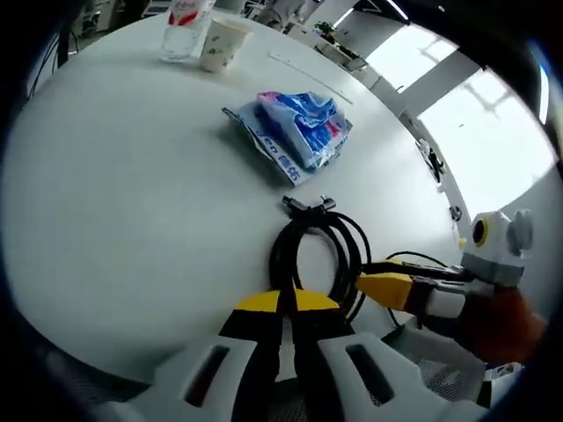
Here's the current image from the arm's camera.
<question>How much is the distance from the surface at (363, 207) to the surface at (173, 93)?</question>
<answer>29.4 centimetres</answer>
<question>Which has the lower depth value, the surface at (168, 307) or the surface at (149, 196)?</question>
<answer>The surface at (168, 307)</answer>
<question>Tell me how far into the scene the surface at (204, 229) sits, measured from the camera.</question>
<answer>12.7 centimetres</answer>
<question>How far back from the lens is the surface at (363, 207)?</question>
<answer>25.3 centimetres</answer>
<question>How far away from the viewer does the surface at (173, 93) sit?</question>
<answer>15.6 centimetres</answer>
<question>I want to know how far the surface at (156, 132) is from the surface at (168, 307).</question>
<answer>14.9 centimetres</answer>
